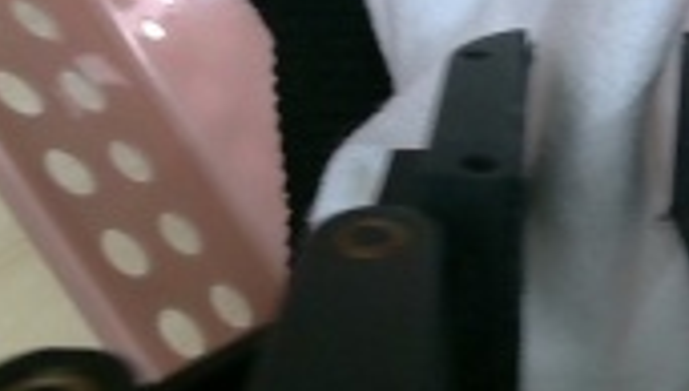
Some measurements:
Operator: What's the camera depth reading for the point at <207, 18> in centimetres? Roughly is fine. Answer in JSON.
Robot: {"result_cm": 18}
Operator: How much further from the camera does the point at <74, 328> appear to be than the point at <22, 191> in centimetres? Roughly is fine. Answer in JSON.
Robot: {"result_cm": 6}
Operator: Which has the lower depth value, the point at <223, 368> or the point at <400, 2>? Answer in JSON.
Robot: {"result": "point at <223, 368>"}
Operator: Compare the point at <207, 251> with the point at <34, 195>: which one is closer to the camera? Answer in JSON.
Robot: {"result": "point at <34, 195>"}
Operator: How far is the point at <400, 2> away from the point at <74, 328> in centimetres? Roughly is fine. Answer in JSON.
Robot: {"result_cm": 11}
